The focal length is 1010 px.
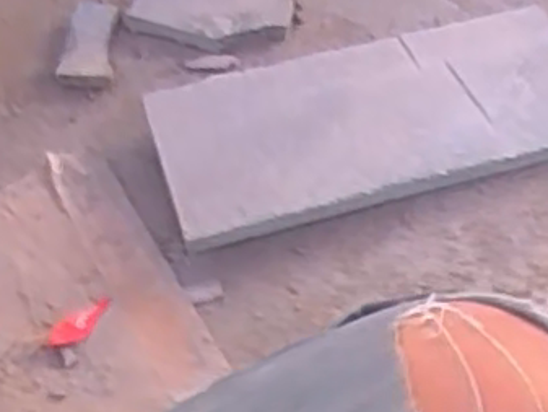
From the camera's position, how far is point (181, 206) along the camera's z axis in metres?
0.937

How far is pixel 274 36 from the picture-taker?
3.642ft

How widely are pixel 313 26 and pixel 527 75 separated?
25.2 centimetres

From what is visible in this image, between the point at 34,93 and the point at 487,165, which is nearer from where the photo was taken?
the point at 487,165

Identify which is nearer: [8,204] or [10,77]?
[8,204]

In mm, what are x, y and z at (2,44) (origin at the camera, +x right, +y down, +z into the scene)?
(-314, -186, 1171)

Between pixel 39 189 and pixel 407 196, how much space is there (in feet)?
1.198

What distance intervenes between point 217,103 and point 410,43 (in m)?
0.219

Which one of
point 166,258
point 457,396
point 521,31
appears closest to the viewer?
point 457,396

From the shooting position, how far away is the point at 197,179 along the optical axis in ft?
3.155

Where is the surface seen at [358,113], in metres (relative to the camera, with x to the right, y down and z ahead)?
(0.085, -0.093, 1.011)

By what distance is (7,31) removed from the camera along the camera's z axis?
3.913 feet

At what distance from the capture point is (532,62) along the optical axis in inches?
41.23

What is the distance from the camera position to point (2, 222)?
1001mm

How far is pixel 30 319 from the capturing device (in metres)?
0.929

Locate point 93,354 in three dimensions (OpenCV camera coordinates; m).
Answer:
(-0.161, 0.132, 0.896)

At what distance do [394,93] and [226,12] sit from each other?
223mm

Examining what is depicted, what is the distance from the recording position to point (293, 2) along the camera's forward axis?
1.142 m

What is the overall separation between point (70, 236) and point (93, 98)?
182 mm

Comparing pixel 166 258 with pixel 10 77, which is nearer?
pixel 166 258

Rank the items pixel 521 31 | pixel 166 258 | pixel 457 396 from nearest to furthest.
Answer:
pixel 457 396 → pixel 166 258 → pixel 521 31

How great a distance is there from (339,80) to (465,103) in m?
0.134

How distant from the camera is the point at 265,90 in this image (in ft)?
3.414
